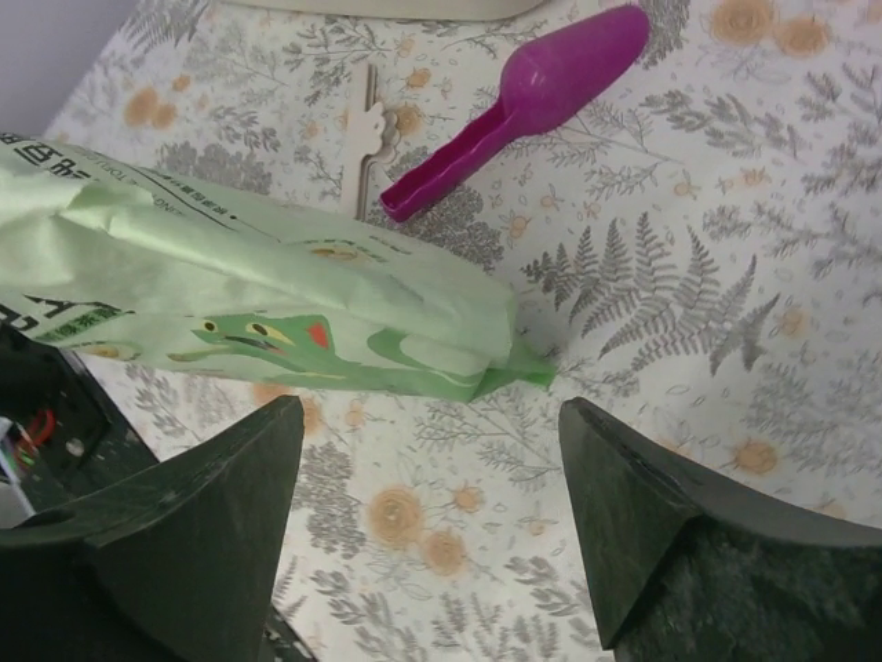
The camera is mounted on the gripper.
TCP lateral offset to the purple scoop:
0.094 meters right
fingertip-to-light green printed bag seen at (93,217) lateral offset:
0.086 meters left
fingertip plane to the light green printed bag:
0.039 meters
